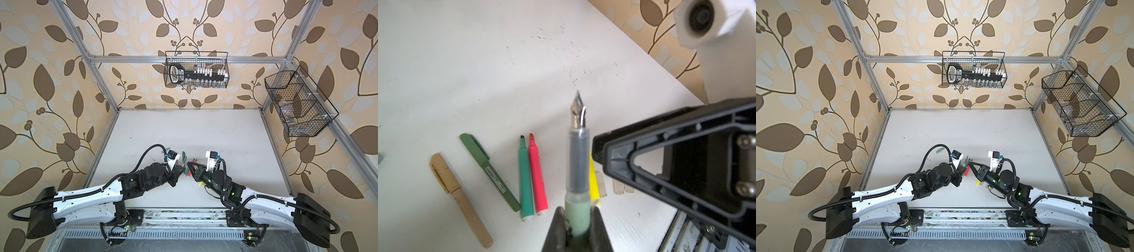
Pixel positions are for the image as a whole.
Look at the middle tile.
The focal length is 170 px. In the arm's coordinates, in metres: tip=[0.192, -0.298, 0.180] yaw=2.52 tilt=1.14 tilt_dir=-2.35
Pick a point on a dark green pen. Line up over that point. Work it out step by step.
Dark green pen: pixel (490, 172)
Going straight down, the gripper lands at: (577, 215)
Gap right in the image ≈ -0.080 m
Gap up in the image ≈ 0.072 m
Image right, in the arm's axes = (cos(yaw), sin(yaw)) = (cos(2.52), sin(2.52)) = (-0.813, 0.582)
Image up, in the arm's axes = (-sin(yaw), cos(yaw)) = (-0.582, -0.813)
Move = gap right × image right + gap up × image up = -0.080 × (-0.813, 0.582) + 0.072 × (-0.582, -0.813) = (0.023, -0.105) m
Target = tip + move = (0.192, -0.298) + (0.023, -0.105) = (0.215, -0.403) m
Distance to move = √(0.023² + (-0.105)²) = 0.107 m
Lined up to begin with (within 0.02 m)? 0.107 ≥ 0.02, so no
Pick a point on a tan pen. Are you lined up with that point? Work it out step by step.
Tan pen: pixel (461, 200)
Going straight down, the gripper lands at: (577, 215)
Gap right in the image ≈ -0.105 m
Gap up in the image ≈ 0.037 m
Image right, in the arm's axes = (cos(yaw), sin(yaw)) = (cos(2.52), sin(2.52)) = (-0.813, 0.582)
Image up, in the arm's axes = (-sin(yaw), cos(yaw)) = (-0.582, -0.813)
Move = gap right × image right + gap up × image up = -0.105 × (-0.813, 0.582) + 0.037 × (-0.582, -0.813) = (0.064, -0.091) m
Target = tip + move = (0.192, -0.298) + (0.064, -0.091) = (0.256, -0.389) m
Distance to move = √(0.064² + (-0.091)²) = 0.111 m
Lined up (within 0.02 m)? 0.111 ≥ 0.02, so no
